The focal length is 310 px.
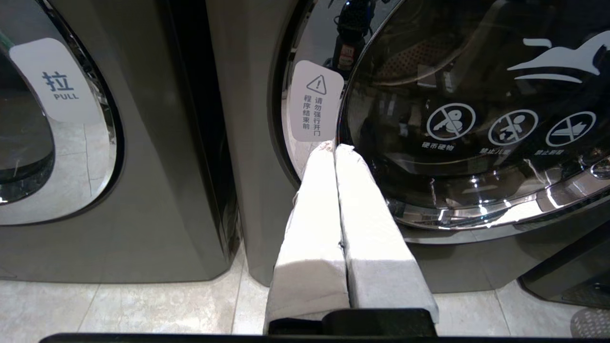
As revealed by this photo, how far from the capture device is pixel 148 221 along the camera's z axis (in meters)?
0.537

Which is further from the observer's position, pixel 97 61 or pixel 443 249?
pixel 443 249

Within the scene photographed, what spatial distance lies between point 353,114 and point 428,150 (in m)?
0.119

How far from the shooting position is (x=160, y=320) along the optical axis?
0.716 meters

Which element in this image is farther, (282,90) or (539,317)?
(539,317)

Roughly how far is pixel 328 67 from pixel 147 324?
71.9 cm

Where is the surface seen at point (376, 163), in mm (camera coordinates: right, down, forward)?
(96, -14, 425)

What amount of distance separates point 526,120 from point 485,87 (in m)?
0.077

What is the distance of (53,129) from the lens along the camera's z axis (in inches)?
14.41

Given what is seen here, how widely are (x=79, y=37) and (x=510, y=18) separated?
1.302 ft

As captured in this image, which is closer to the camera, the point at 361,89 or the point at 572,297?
the point at 361,89

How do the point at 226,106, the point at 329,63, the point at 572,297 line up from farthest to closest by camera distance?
1. the point at 572,297
2. the point at 226,106
3. the point at 329,63

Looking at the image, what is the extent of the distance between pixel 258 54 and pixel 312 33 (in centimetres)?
5.5

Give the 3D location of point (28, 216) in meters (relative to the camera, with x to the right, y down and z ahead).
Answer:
(-0.447, 0.070, 0.497)

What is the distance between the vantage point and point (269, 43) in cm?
28.6

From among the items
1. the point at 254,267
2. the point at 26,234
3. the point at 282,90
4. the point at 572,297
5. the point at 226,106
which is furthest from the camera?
the point at 572,297

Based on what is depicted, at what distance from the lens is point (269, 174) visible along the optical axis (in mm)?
432

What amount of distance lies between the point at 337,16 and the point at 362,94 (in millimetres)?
89

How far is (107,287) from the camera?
2.444ft

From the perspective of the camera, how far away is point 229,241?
29.40 inches

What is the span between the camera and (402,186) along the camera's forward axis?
0.465 metres

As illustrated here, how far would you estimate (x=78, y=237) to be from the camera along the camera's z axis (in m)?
0.565

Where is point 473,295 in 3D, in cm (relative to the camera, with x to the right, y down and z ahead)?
(43.8, 31.9, 80.8)
